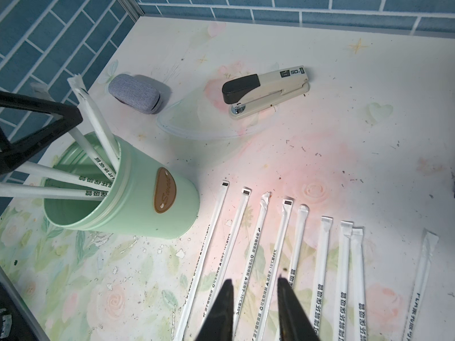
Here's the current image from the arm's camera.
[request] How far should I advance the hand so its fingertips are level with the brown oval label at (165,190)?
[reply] The brown oval label at (165,190) is 15.7 centimeters ahead.
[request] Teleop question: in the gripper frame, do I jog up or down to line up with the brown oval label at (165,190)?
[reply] In the end effector's frame, the vertical direction toward the brown oval label at (165,190) is down.
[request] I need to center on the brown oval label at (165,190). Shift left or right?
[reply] The answer is left.
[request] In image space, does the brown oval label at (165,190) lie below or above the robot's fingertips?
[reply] In the picture, the brown oval label at (165,190) is above the robot's fingertips.
